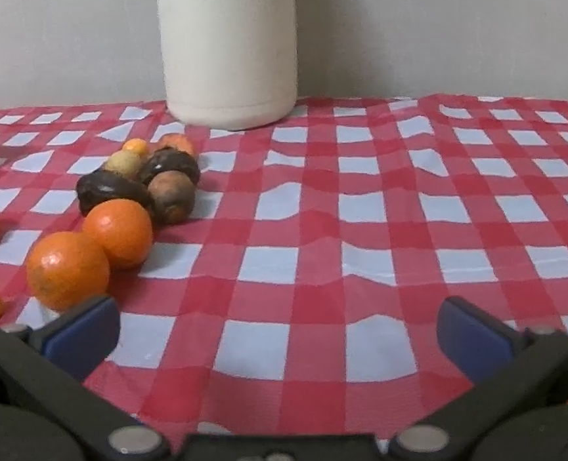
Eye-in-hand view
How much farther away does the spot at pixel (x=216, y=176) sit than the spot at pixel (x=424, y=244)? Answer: 8.0 cm
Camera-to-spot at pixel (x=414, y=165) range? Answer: 35.5 cm
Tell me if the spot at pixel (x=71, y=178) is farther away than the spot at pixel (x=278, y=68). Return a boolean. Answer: False
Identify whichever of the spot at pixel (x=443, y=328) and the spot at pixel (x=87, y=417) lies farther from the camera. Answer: The spot at pixel (x=443, y=328)
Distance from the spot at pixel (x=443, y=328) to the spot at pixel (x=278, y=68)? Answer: 34.6 cm
